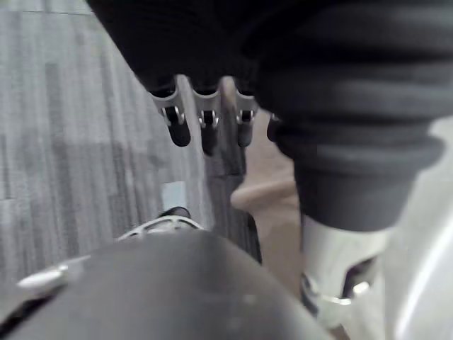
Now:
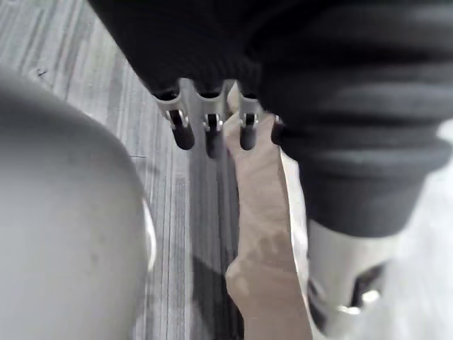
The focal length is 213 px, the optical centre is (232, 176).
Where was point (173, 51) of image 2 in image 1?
on the gripper
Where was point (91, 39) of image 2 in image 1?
out of view
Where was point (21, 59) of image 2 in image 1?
out of view
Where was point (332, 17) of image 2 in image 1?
on the gripper
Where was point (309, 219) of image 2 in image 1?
on the gripper
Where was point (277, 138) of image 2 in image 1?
on the gripper
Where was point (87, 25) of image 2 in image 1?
out of view
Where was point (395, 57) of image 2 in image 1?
on the gripper
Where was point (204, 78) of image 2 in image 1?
on the gripper
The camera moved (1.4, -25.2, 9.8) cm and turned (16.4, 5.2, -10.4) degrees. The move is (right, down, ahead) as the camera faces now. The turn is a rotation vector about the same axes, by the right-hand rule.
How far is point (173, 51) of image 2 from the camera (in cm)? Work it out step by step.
Same point in image 1: it moves with the camera, so can't triangulate
Depth by eye ≈ 7.0 cm
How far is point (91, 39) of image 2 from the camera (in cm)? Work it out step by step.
Same point in image 1: out of view, so can't triangulate
Depth by eye ≈ 68.7 cm
